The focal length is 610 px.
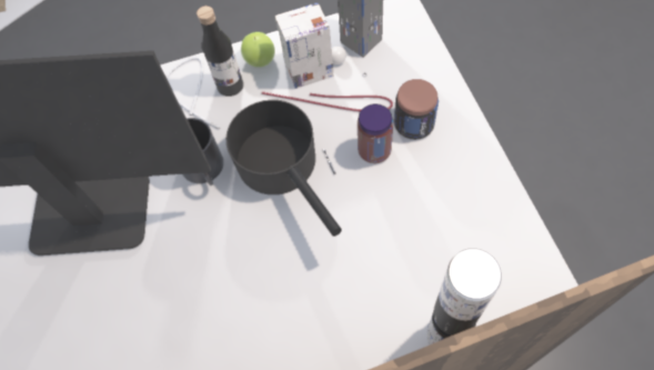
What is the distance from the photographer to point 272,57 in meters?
1.356

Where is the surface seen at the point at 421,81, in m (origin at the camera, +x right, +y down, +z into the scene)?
(0.191, -0.208, 1.215)

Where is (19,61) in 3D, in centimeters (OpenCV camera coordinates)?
(-39.9, -16.1, 82.6)

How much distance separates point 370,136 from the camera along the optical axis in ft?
3.812

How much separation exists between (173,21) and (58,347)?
1439mm

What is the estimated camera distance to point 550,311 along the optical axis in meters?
0.834

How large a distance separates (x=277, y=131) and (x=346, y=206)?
22.9 cm

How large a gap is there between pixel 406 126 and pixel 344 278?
33.3 cm

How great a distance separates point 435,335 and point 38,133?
2.324ft

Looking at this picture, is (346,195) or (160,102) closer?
(160,102)

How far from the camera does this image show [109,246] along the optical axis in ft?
3.945

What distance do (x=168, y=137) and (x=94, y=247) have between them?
33.8cm

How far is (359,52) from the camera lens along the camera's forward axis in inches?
54.24

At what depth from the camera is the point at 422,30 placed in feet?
4.620

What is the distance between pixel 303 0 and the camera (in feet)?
7.468

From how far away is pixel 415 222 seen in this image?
3.916 feet

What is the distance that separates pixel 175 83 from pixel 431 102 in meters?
0.575

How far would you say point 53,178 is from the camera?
1051 millimetres

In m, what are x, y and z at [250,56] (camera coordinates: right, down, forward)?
(-0.164, -0.279, 1.335)
